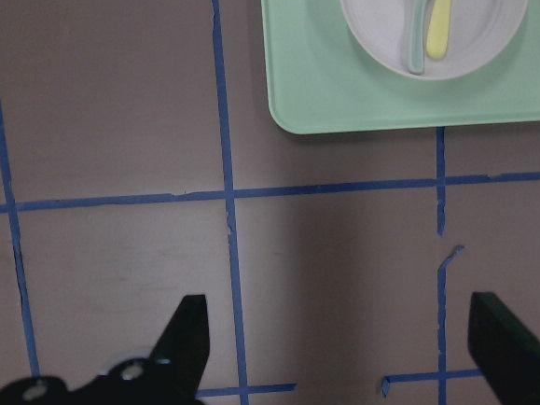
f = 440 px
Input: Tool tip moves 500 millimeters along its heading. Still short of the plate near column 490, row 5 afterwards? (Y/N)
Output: N
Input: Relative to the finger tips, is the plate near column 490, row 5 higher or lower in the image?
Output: higher
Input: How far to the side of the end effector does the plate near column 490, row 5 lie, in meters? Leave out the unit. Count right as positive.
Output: 0.182
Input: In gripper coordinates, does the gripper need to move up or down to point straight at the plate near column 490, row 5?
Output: up
